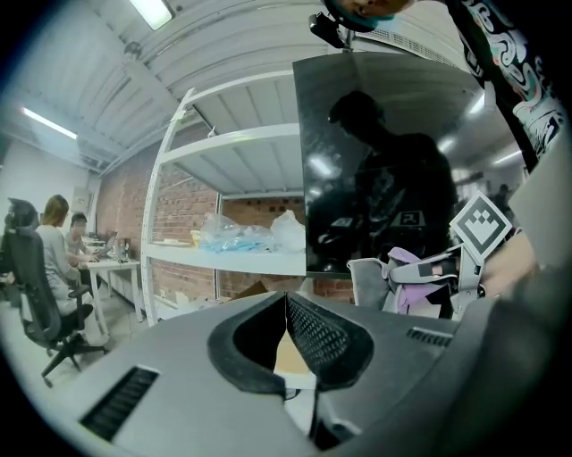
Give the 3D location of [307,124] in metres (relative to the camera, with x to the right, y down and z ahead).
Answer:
(0.059, -0.257, 0.292)

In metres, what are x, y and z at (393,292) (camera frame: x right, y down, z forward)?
(0.183, 0.113, 0.176)

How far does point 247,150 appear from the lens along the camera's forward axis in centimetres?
52.3

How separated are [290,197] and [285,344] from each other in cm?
95.6

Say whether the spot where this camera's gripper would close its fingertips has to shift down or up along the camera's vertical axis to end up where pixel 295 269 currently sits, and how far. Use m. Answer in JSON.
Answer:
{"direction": "down", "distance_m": 0.055}

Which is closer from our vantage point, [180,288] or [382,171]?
[382,171]

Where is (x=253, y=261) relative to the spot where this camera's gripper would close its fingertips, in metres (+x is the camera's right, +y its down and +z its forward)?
(-0.093, 0.045, 0.243)

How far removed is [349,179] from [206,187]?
1.32 metres

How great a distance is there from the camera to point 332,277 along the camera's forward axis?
0.896ft

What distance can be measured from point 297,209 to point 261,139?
0.68 meters

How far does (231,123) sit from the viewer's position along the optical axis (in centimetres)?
79.7

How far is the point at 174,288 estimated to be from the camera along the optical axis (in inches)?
44.22

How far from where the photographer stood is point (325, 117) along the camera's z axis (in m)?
0.28

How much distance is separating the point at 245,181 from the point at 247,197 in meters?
0.24

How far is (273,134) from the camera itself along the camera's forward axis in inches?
16.26

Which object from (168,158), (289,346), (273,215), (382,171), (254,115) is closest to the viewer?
(382,171)

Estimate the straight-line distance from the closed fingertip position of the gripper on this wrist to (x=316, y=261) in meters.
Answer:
0.19

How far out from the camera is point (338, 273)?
0.886ft

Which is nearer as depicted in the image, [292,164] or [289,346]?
[289,346]

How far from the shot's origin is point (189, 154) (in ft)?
1.53

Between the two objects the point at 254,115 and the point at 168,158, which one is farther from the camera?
the point at 254,115

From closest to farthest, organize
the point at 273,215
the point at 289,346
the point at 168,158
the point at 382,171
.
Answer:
the point at 382,171
the point at 289,346
the point at 168,158
the point at 273,215

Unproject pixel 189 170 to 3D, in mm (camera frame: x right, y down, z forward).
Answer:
(-538, -317, 642)

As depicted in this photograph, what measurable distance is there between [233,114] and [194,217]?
0.96 metres

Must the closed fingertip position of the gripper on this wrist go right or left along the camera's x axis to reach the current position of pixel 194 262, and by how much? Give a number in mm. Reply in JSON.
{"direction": "left", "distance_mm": 310}

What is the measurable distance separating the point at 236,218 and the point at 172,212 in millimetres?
811

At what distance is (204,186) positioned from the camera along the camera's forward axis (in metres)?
1.19
